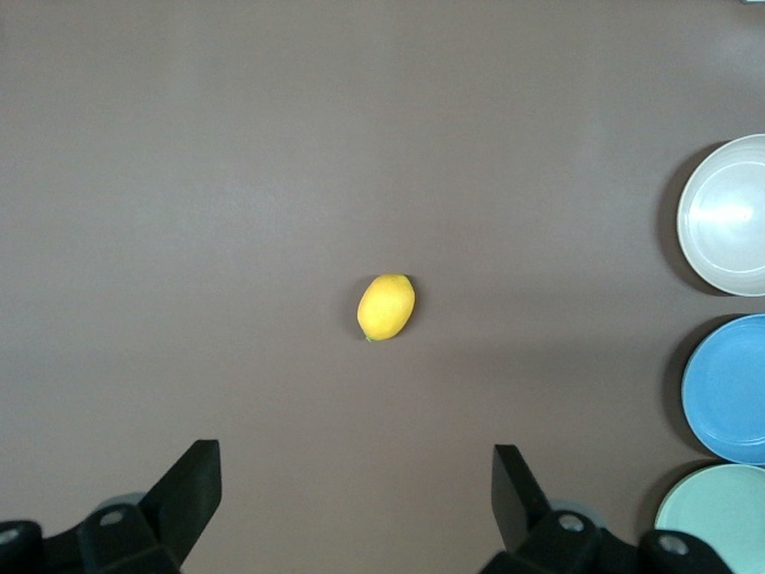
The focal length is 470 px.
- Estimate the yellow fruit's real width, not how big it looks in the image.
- roughly 0.065 m
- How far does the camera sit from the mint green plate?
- roughly 0.606 m
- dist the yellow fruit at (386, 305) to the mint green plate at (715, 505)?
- roughly 0.511 m
